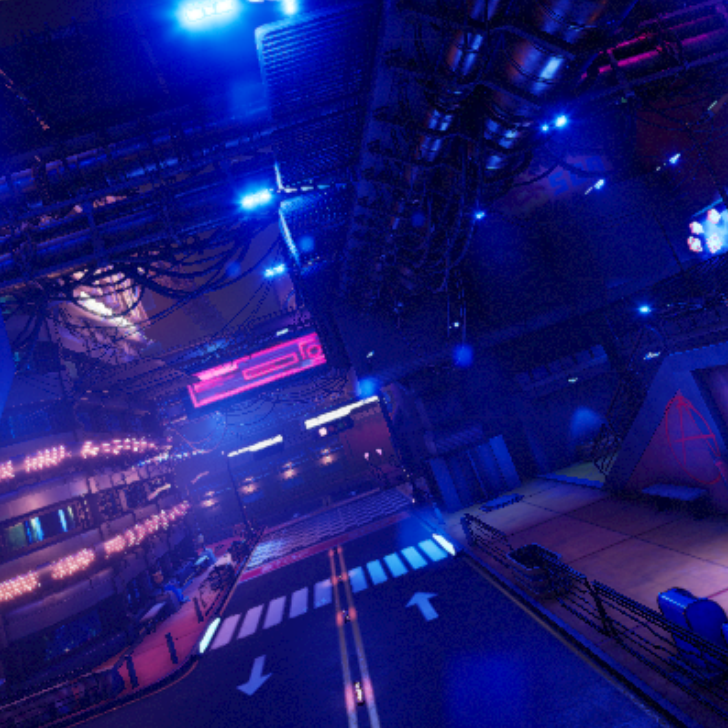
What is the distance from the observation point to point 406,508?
124ft

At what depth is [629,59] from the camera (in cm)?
2210

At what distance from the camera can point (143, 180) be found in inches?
772

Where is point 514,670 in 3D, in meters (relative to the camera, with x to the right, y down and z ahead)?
(3.19, 6.52, 13.66)

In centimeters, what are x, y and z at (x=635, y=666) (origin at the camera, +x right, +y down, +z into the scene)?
(497, 551, 1182)

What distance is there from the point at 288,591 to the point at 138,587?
9.27 m

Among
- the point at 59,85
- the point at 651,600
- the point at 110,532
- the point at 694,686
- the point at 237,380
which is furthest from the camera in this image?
the point at 237,380

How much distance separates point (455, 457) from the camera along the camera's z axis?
3124 cm

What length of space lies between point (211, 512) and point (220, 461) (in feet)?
20.0

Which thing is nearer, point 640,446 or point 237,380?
point 640,446

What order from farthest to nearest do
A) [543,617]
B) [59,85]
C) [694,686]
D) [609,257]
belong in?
[609,257] → [59,85] → [543,617] → [694,686]

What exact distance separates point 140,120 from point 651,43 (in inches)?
795

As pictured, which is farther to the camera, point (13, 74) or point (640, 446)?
point (640, 446)

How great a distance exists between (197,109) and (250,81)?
2176 mm

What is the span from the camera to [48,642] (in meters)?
25.4

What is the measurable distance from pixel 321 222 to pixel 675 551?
545 inches

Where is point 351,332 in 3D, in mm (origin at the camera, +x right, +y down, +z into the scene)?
(-775, -1802, 31175)

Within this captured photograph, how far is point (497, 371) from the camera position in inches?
1336

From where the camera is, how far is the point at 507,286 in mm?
33099

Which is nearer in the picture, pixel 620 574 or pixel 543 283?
pixel 620 574

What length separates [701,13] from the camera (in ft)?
85.1

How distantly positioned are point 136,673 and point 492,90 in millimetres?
23115

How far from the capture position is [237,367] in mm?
50039
